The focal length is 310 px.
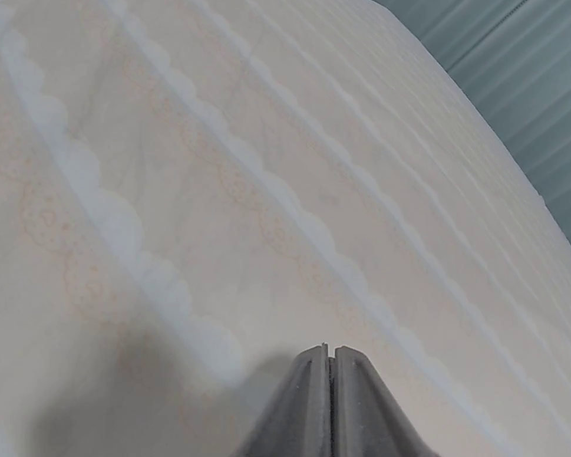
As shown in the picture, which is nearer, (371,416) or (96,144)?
(371,416)

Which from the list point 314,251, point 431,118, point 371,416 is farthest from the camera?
point 431,118

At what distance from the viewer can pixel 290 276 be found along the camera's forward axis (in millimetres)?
142

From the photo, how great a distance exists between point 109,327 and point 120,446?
3.7 centimetres

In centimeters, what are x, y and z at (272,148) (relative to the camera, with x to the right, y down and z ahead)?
(-0.8, -4.7, 17.7)

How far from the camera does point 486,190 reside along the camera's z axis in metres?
0.400

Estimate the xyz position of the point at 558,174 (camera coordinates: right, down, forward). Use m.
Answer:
(1.204, -0.217, 1.018)

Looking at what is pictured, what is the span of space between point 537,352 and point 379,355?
25.4 cm

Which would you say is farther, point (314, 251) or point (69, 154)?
point (314, 251)

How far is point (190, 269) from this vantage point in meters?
0.118

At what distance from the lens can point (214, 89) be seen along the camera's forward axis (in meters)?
0.174

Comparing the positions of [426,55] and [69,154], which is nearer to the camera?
[69,154]

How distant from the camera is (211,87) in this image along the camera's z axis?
17.3 centimetres

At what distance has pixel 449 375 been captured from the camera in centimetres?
16.7

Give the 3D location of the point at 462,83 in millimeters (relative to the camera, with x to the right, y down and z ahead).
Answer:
(753, -624, 1090)

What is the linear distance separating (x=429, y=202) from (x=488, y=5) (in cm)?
127.4

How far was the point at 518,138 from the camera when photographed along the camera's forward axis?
41.51 inches

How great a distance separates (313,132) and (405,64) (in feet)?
1.496

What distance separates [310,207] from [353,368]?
0.338ft

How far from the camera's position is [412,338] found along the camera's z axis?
0.544 ft

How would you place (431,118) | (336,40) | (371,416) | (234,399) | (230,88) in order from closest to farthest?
(371,416)
(234,399)
(230,88)
(336,40)
(431,118)

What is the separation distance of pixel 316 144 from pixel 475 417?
0.215 metres

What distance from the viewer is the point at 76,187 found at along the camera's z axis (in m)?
0.106
